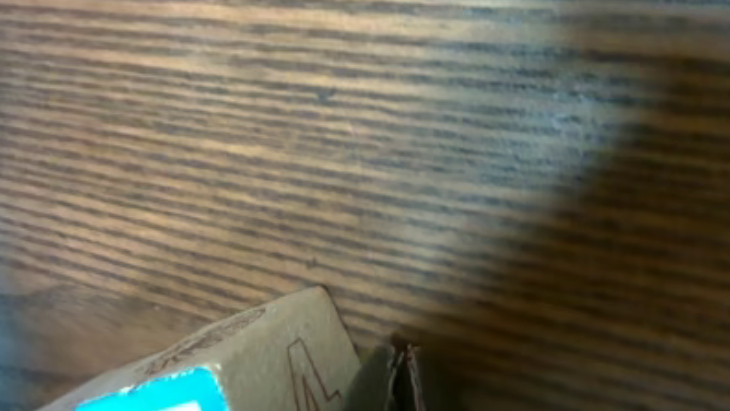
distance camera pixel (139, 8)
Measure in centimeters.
I'd say 10.9 cm.
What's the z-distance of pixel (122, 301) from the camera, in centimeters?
The camera is 12.8 cm from pixel (122, 301).
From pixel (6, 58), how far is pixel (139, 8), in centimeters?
Straight line: 4.0 cm.
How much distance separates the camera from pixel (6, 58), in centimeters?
I'd estimate 12.8 cm.
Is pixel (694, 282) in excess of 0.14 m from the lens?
No
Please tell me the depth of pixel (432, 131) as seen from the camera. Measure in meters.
Maybe 0.090 m.
